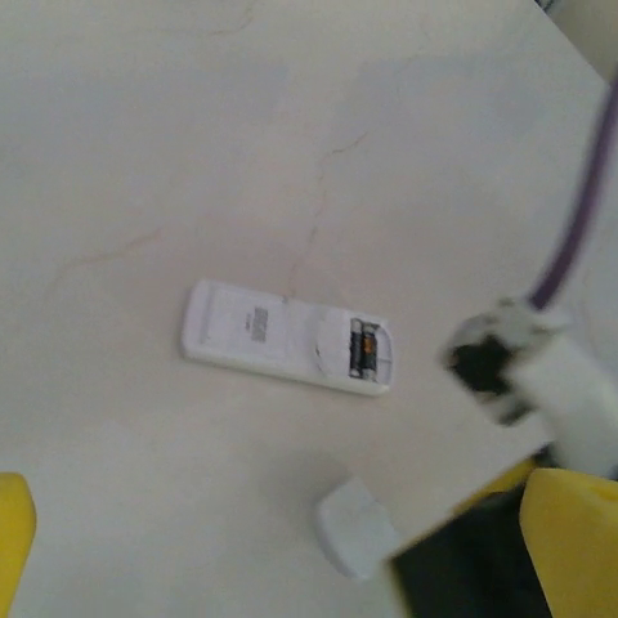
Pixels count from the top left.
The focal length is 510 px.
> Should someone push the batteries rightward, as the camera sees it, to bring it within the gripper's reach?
no
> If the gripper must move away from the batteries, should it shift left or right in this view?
left
